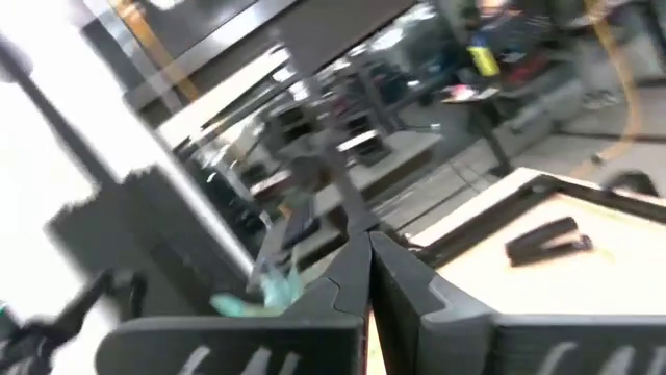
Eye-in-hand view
Q: I'd like to know which is nearer the camera: the point at (144,149) or the point at (386,160).
A: The point at (386,160).
Q: Quick one: depth of the point at (270,47)?
A: 3.36 m.
Q: What's the camera-distance offset of the point at (90,83) beyond the point at (495,78)?
A: 0.90 m.
Q: Depth to the point at (509,60), please.
A: 2.02 m.
Q: Next, the distance between the point at (509,60) and the point at (386,160).
A: 1.41 m.
Q: i need the depth for the point at (236,250)
A: 3.58 m.
